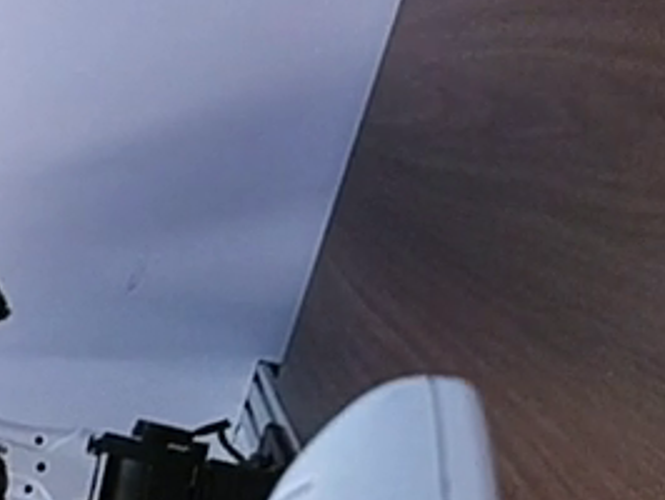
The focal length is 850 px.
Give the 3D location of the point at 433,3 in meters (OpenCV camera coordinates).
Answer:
(0.078, -0.188, 0.628)

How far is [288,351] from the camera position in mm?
738

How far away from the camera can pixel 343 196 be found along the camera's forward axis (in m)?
0.71

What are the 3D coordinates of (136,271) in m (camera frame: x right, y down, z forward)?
(-0.181, 0.020, 0.772)

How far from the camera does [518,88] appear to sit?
0.46m

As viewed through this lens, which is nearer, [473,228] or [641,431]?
[641,431]

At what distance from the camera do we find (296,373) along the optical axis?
2.305 feet

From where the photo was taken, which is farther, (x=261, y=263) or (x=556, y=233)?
(x=261, y=263)

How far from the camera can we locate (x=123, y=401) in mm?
797

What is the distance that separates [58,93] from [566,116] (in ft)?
1.60

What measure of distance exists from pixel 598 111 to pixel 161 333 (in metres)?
0.52

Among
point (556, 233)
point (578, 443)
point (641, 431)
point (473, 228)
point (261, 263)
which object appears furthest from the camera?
point (261, 263)

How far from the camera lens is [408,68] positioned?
64.8cm

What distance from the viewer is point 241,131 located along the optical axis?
763 mm

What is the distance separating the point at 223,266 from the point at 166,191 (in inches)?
3.50

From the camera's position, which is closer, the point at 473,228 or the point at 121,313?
the point at 473,228

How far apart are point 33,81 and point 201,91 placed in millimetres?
152

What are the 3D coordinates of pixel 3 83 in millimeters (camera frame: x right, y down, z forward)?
(-293, -149, 709)

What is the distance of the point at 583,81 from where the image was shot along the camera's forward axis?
1.284 feet

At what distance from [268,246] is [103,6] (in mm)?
268

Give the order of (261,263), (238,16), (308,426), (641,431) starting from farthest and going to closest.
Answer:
(261,263) > (238,16) > (308,426) > (641,431)

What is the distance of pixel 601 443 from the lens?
0.31 meters

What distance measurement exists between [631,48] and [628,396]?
0.514 ft
